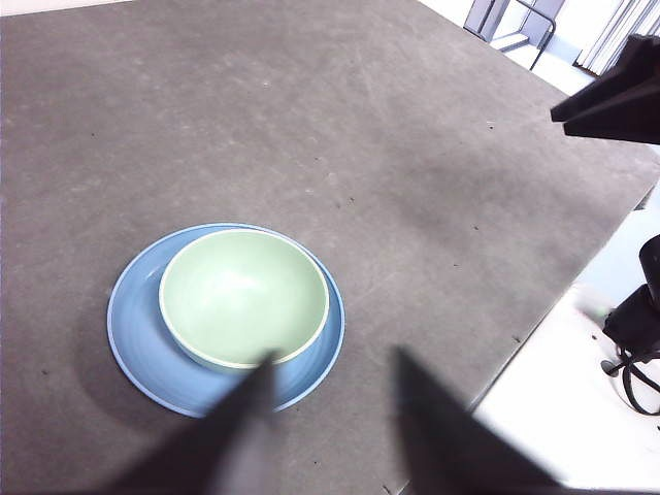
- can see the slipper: N.
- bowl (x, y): <242, 295>
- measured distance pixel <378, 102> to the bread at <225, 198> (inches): Not in this picture.
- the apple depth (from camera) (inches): Not in view.
